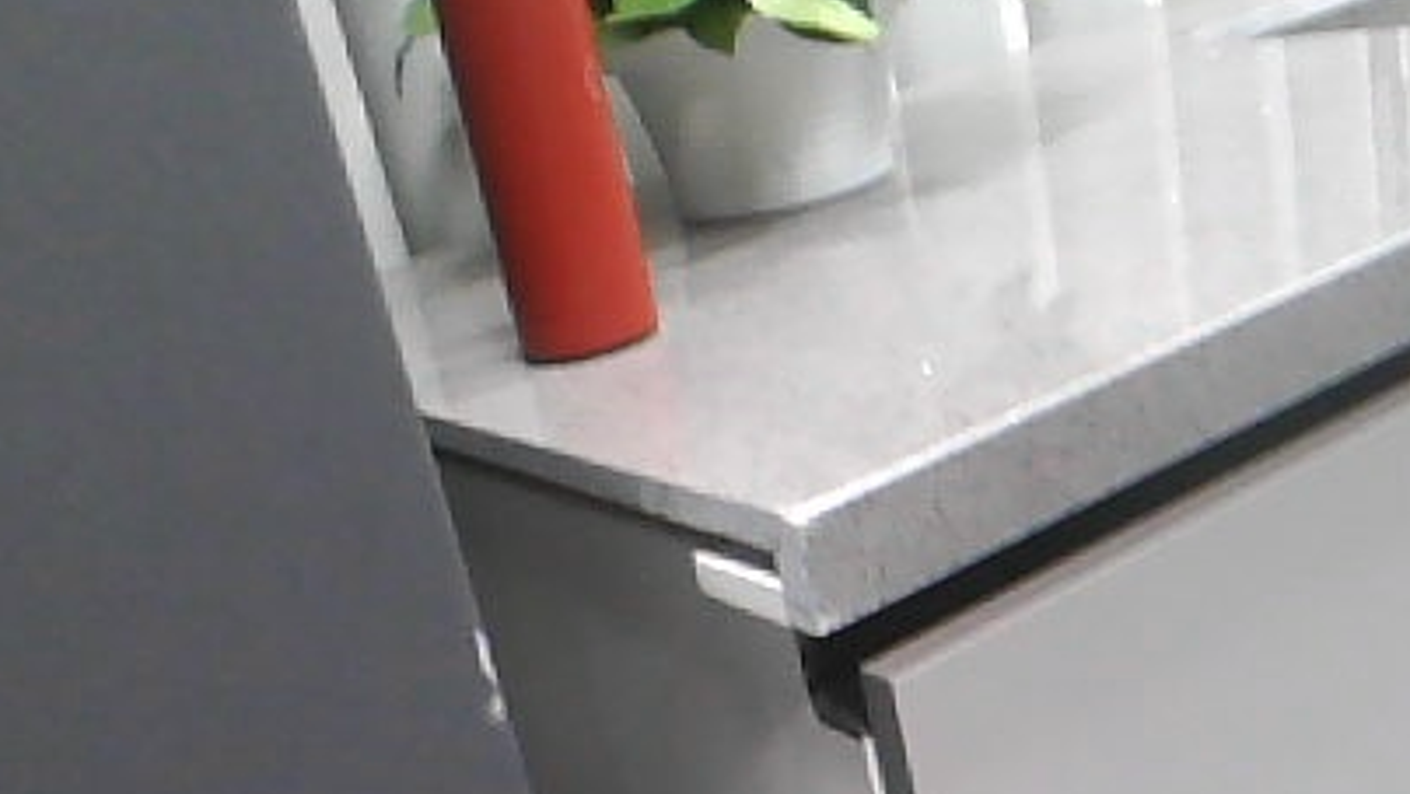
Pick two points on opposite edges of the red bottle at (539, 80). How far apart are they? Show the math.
True size ≈ 6.9 cm
Edges: (460, 99), (600, 66)
Size in pixels = √((600 − 460)² + (99 − 66)²) = 144 px
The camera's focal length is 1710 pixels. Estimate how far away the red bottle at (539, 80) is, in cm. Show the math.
Distance from the camera = focal length × true size ÷ size in pixels = 1710 × 6.9 ÷ 144 = 81.9 cm
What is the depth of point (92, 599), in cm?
40.6
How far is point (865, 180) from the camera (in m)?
1.118
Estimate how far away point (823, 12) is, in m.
0.920
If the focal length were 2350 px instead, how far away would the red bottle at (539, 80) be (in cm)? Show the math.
Distance from the camera = focal length × true size ÷ size in pixels = 2350 × 6.9 ÷ 144 = 112.6 cm
